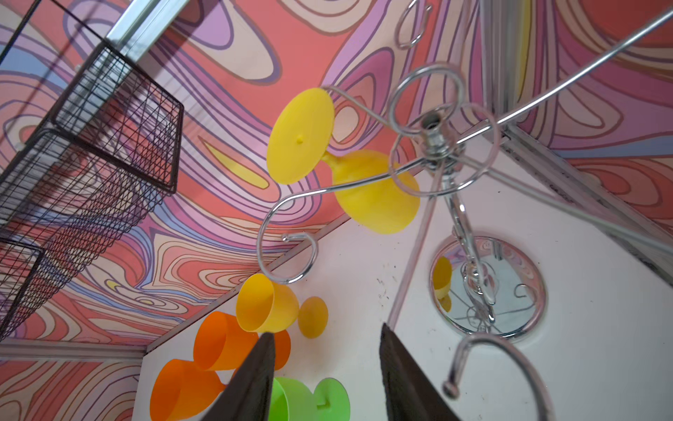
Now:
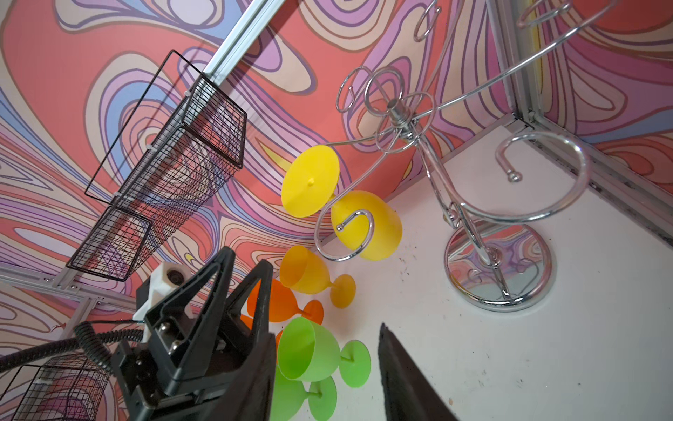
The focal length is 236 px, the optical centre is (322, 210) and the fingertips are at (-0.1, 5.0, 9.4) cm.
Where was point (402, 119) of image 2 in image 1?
[444, 147]
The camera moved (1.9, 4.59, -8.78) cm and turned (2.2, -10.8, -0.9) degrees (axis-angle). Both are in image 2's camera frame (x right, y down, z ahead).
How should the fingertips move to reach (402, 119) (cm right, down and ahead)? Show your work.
In image 1: (444, 147)
Lens distortion: small
Without the rotation = (444, 147) rotated by (-2.2, 10.8, 0.9) degrees = (507, 152)
Parallax in x = 507 − 402 = 105 px
Pixels from centre = 507 − 322 = 185 px
Depth = (focal length × move right − pixels from centre × move ahead) / parallax = (236 × 1.9 − 185 × (-8.78)) / 105 = (448.4 − (-1624.3)) / 105 = 2072.7 / 105 = 19.7 cm
Right of the camera ≈ 6.7 cm
Down from the camera ≈ -7.1 cm
From the fingertips = (right, down, depth) − fingertips = (6.7, -7.1, 19.7) − (-0.1, 5.0, 9.4) = (6.8, -12.1, 10.3) cm
Between the fingers? no
